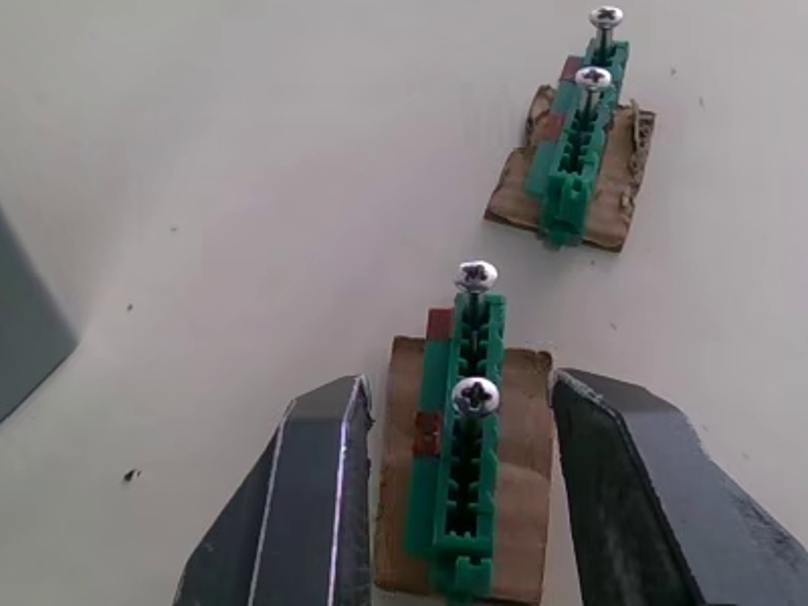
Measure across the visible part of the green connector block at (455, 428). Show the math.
Real size ~ 4.3 cm
Opposite edges: (446, 600), (463, 293)
Apparent size = sqrt((463 - 446)**2 + (600 - 293)**2) = 307 px
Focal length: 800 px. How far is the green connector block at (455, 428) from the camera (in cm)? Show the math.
Distance from the camera = focal length * real size / apparent size = 800 * 4.3 / 307 = 11.2 cm
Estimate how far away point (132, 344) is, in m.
0.140
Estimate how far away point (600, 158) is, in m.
0.148
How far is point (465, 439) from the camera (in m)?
0.109
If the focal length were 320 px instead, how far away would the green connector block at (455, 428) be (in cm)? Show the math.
Distance from the camera = focal length * real size / apparent size = 320 * 4.3 / 307 = 4.5 cm
